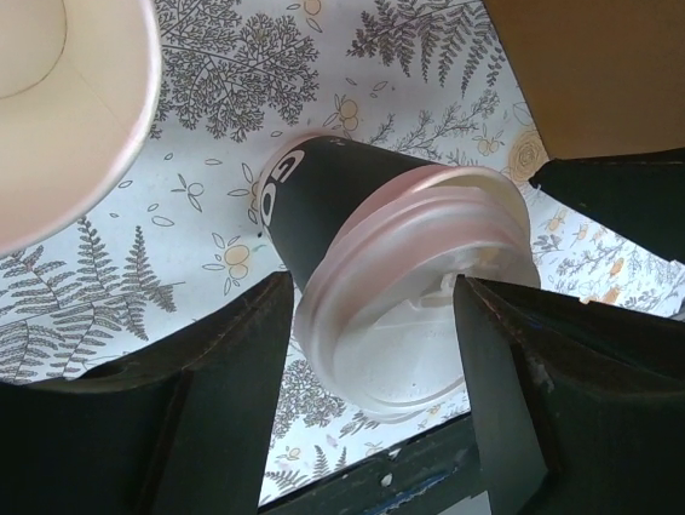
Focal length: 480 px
**How far must you still advance to be level with the lidless matching cup seen at (47, 67) (inches)? A rough figure will do. Write numbers in words.**
Three inches

**Where does the lid seen at (412, 285) sit, left or right, with respect to the gripper?**
Right

**Measure the sideways offset of the lidless matching cup seen at (47, 67) from the jaws. Use inches. A rough figure will do. Write numbers in words.**
Left: five inches

